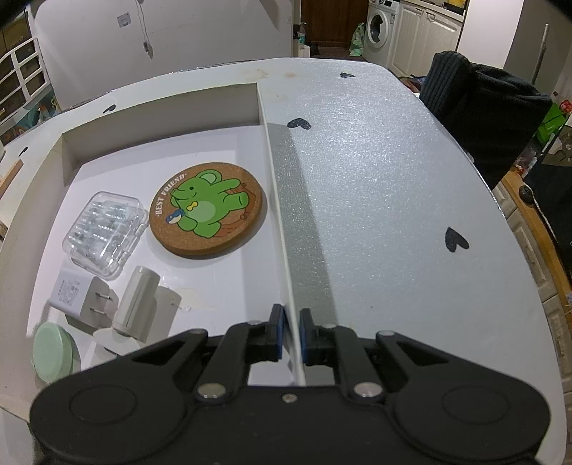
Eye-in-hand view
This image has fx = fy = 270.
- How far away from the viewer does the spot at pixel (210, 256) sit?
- roughly 0.194 m
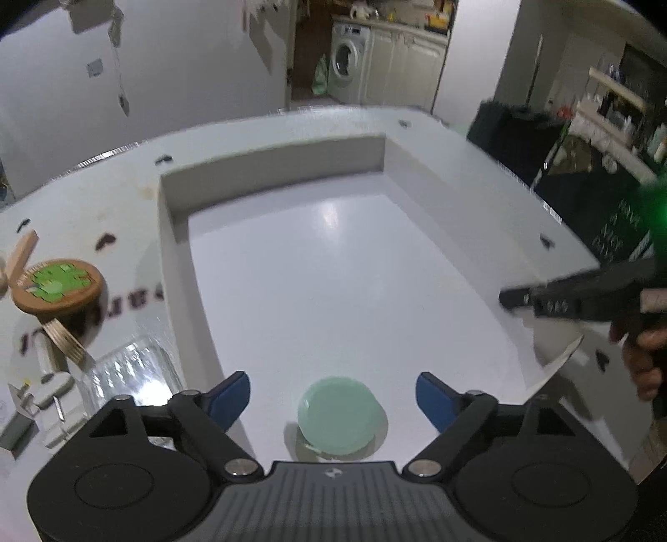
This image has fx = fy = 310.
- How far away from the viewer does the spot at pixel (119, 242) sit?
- roughly 0.274 m
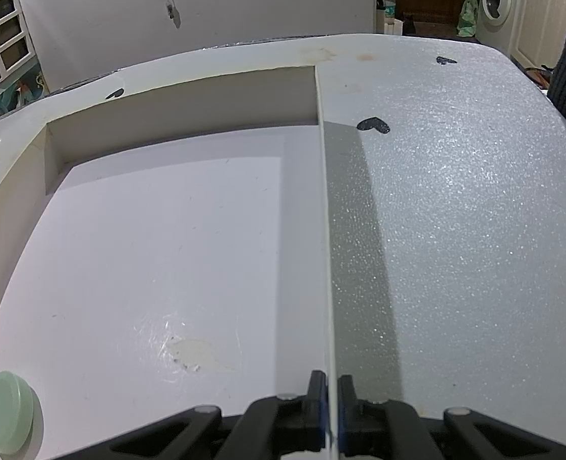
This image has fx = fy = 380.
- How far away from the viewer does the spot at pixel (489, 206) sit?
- roughly 0.227 m
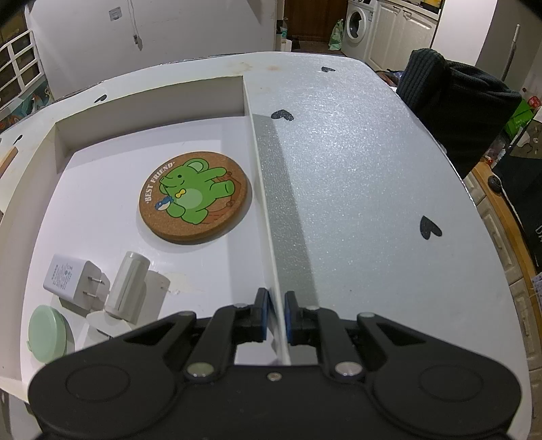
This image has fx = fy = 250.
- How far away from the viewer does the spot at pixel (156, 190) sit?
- roughly 0.207 m
